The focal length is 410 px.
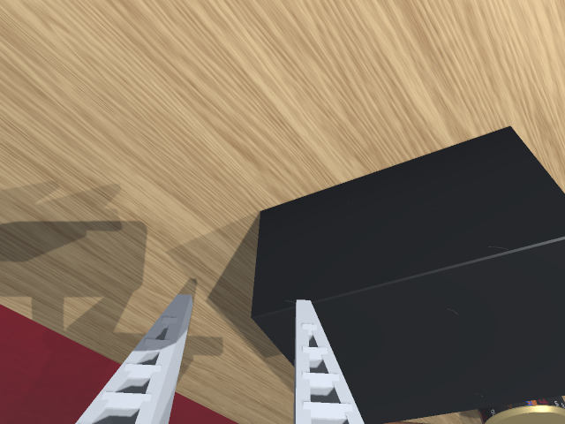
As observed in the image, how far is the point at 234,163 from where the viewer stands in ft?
0.84

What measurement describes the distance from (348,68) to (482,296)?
0.13 meters

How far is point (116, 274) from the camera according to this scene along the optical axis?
329 mm

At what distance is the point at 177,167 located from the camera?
258mm

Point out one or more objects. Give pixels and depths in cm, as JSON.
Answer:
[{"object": "box", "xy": [427, 279], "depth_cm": 19.1}, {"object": "can", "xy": [526, 412], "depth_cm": 40.2}]

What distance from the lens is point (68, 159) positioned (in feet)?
0.84

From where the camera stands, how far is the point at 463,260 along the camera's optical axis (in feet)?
0.61

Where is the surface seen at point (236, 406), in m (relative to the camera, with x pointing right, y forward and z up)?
(-0.055, 0.487, -0.233)

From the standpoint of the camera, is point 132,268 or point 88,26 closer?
point 88,26

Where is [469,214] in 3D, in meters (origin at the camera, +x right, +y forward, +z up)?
(0.092, 0.202, -0.001)

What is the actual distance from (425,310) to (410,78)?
0.12m

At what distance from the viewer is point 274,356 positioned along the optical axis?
40.8cm

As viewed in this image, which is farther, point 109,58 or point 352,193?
point 352,193

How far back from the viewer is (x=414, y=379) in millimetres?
255

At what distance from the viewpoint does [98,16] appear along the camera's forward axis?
199mm

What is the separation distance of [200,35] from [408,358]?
211mm

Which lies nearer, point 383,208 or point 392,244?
point 392,244

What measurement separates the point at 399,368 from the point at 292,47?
0.19 metres
